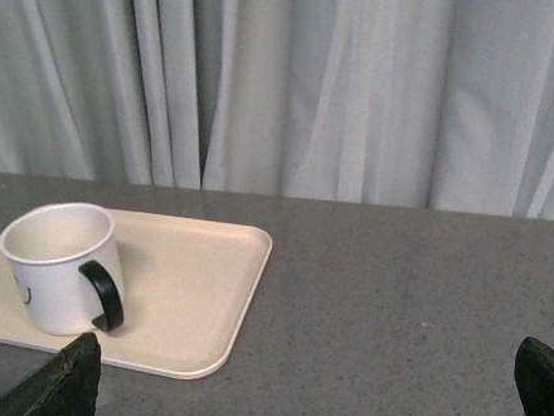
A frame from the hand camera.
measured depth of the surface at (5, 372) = 40.0 centimeters.
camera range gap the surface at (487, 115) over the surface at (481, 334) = 11.6 centimeters.
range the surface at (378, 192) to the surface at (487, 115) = 15.9 centimeters.
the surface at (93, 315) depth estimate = 42.5 centimeters.
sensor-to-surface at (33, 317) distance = 43.2 centimeters.
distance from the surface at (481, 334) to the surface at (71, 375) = 42.7 centimeters.
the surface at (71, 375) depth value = 8.3 centimeters.
